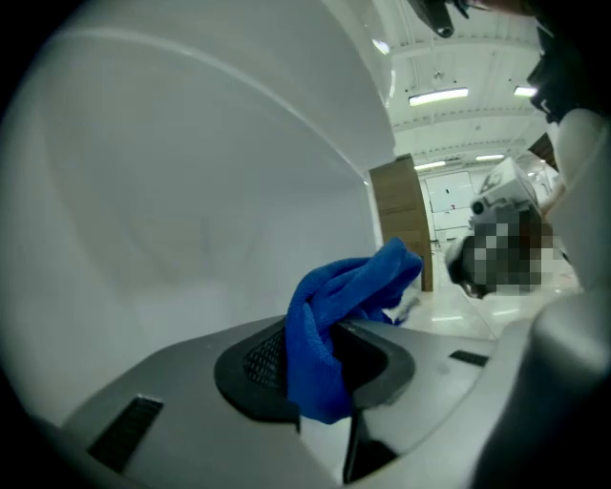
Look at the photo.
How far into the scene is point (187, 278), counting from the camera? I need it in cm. About 13.5 centimeters.
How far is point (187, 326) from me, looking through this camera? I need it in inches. About 4.9 inches.
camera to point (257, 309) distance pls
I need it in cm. About 19.9 centimeters.
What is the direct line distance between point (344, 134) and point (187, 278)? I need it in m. About 0.214 meters.
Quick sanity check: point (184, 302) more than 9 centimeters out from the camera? Yes.
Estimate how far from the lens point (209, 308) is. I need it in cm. About 14.9 centimeters.
